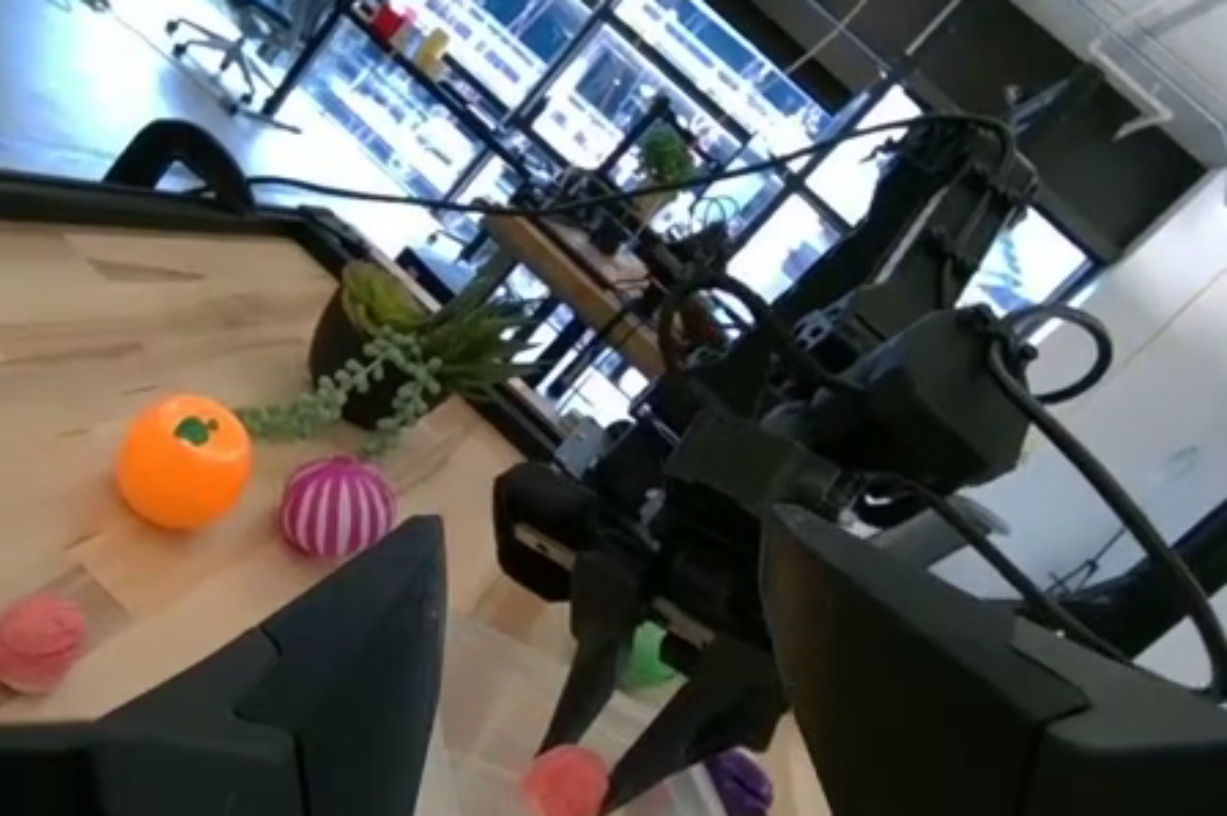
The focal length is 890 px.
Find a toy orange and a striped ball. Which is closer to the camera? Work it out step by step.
Toy orange: at (184, 466), depth ≈ 34.9 cm
Striped ball: at (335, 510), depth ≈ 41.0 cm
Comparison: 34.9 < 41.0
Closer: toy orange
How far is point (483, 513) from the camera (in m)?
0.615
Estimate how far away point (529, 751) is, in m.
0.399
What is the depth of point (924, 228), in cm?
48.7
